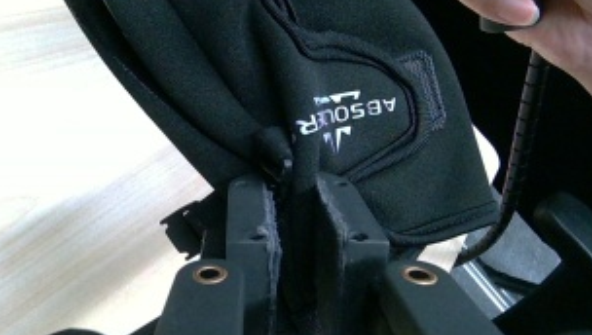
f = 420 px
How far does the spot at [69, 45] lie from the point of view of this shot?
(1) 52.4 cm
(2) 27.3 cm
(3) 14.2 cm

2

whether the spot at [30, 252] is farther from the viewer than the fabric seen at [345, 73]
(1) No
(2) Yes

2

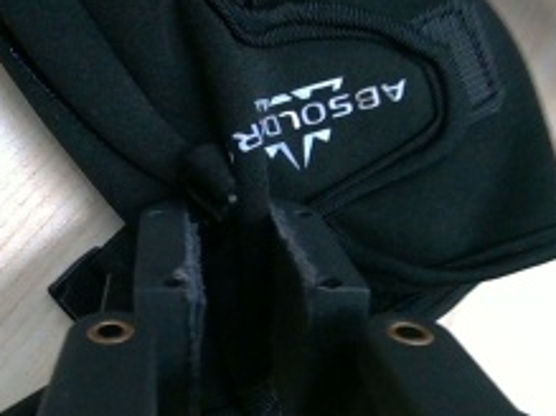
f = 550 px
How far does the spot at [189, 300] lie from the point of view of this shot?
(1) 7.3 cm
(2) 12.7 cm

1

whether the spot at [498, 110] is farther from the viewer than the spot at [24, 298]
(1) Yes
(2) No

1

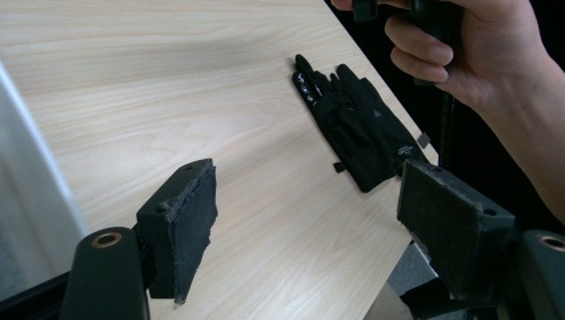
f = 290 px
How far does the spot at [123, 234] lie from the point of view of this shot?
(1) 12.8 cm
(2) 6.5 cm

2

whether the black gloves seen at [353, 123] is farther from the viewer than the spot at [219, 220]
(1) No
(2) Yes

2

